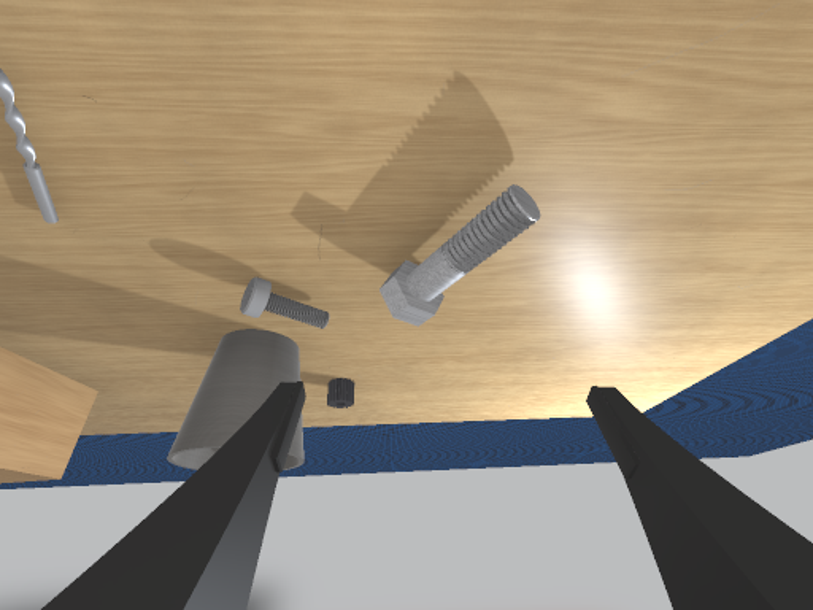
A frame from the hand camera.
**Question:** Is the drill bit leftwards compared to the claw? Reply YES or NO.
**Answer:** YES

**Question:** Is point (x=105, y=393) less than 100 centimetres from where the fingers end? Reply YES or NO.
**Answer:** YES

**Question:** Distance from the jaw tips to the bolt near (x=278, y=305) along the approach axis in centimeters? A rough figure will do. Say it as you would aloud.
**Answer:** eleven centimetres

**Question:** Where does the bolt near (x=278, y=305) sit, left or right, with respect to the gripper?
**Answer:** left

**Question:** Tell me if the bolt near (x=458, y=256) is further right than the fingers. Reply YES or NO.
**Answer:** YES

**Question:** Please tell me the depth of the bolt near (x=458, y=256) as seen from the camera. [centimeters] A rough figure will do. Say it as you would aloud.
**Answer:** eighteen centimetres

